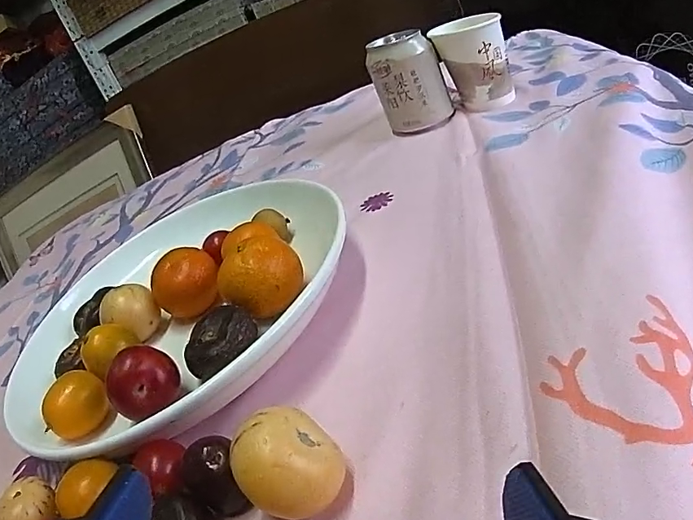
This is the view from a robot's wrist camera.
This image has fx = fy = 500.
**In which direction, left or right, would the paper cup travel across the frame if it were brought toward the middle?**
left

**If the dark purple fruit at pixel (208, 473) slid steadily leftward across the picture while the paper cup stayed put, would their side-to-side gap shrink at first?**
no

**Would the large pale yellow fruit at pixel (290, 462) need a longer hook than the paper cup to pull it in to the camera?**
no

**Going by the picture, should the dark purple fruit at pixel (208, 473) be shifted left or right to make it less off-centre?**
right

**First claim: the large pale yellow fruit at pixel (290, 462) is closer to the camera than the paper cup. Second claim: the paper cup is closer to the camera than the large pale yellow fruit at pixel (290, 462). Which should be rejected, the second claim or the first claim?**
the second claim

